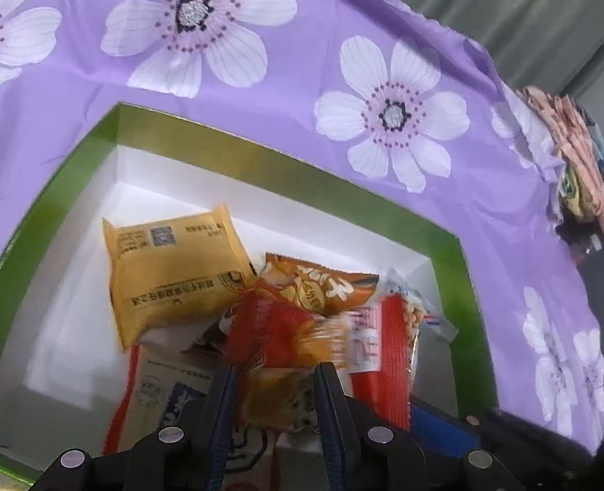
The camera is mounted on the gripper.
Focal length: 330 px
In camera coordinates, point (x=44, y=427) has a depth of 11.0 centimeters.
Point (x=70, y=117) has a depth from the camera of 23.3 centimeters.
The image puts point (x=376, y=114) at a depth of 43.1 centimeters.
In camera coordinates, point (x=332, y=166) has a depth of 36.2 centimeters.
Point (x=129, y=144) has a depth from the camera of 19.4 centimeters.
Measured from the camera, the farther of point (x=195, y=438) and point (x=380, y=62) is point (x=380, y=62).
